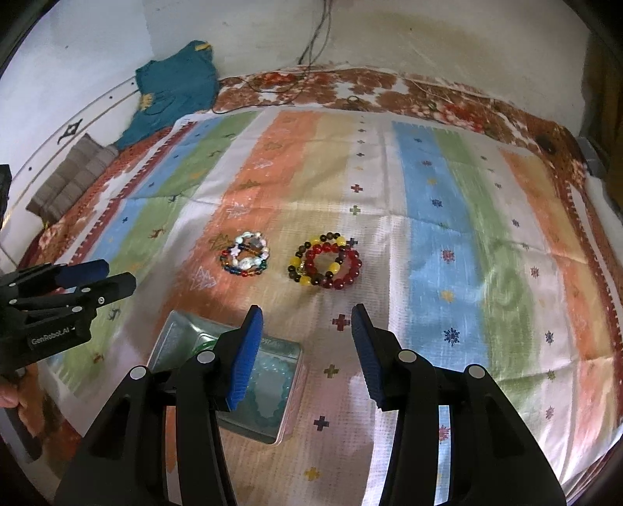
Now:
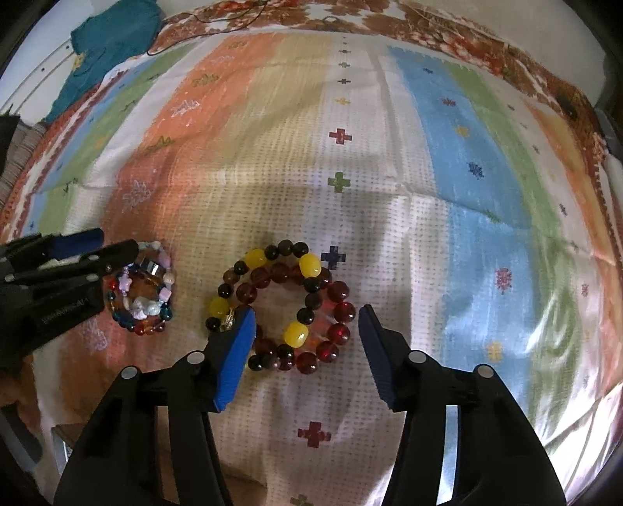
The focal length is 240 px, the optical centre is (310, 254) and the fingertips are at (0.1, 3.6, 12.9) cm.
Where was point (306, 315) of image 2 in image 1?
[339, 259]
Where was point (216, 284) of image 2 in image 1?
[294, 252]
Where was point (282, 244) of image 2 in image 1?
[328, 234]
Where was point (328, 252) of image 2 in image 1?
[349, 240]
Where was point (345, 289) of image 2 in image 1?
[357, 254]
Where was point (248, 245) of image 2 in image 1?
[310, 236]
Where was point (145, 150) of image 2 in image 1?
[240, 186]
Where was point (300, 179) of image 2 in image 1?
[336, 208]
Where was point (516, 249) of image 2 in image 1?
[460, 242]
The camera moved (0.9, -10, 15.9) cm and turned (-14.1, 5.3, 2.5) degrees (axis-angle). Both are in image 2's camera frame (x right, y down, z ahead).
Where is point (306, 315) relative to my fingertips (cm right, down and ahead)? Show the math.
Match in image 1: (339, 259)
Lens distortion: small
Without the rotation = (339, 259) rotated by (14.1, -5.3, -2.5) degrees = (316, 198)
Shift in y = 198 - 315 = -117 px
Pixels from centre = 198 - 254 = -56 px
Depth = (focal length · move down - pixels from centre · move ahead) / shift = (240 · (-10) - (-56) · 15.9) / (-117) = (-2400 - (-890.4)) / (-117) = -1509.6 / (-117) = 12.9 cm
Right of the camera = (x - centre x) · depth / focal length = (306 - 310) · 12.9 / 240 = -0.2 cm
Down from the camera = (y - centre y) · depth / focal length = (315 - 254) · 12.9 / 240 = 3.3 cm
From the fingertips = (right, down, depth) - fingertips = (-0.2, 3.3, 12.9) - (0.1, 3.6, 12.9) = (-0.3, -0.3, 0.0) cm
If I closed now, would that point be between the fingertips? yes
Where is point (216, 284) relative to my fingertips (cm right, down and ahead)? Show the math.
Match in image 1: (294, 252)
Lens distortion: small
Without the rotation = (294, 252) rotated by (14.1, -5.3, -2.5) degrees = (269, 192)
Shift in y = 192 - 284 = -92 px
Pixels from centre = 192 - 254 = -62 px
Depth = (focal length · move down - pixels from centre · move ahead) / shift = (240 · (-10) - (-62) · 15.9) / (-92) = (-2400 - (-985.8)) / (-92) = -1414.2 / (-92) = 15.4 cm
Right of the camera ≈ -6.4 cm
Down from the camera ≈ 2.0 cm
From the fingertips = (right, down, depth) - fingertips = (-6.4, 2.0, 15.4) - (0.1, 3.6, 12.9) = (-6.5, -1.6, 2.5) cm
If I closed now, would that point be between the fingertips? no
